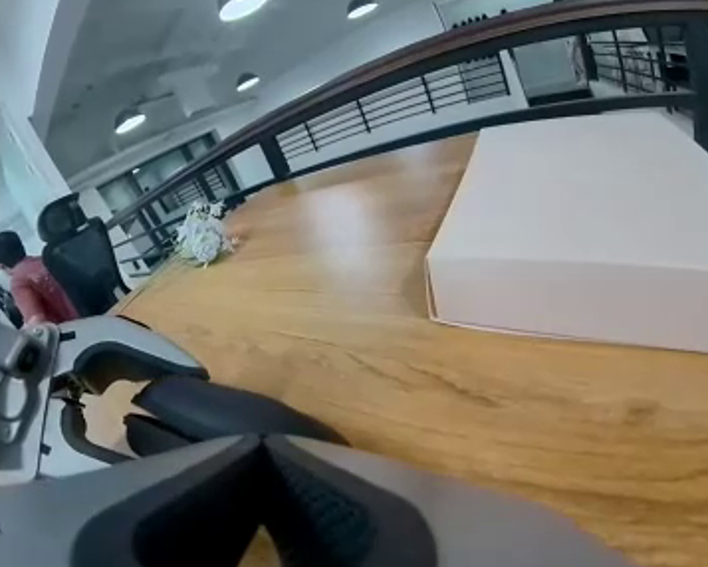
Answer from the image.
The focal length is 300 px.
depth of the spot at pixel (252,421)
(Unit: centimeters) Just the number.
13.4

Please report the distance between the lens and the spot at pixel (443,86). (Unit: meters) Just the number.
4.554

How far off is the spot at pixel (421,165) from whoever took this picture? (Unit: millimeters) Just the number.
558

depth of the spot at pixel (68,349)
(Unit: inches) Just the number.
5.3

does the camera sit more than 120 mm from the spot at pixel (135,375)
Yes

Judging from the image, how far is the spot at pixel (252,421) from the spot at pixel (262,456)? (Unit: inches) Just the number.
1.8

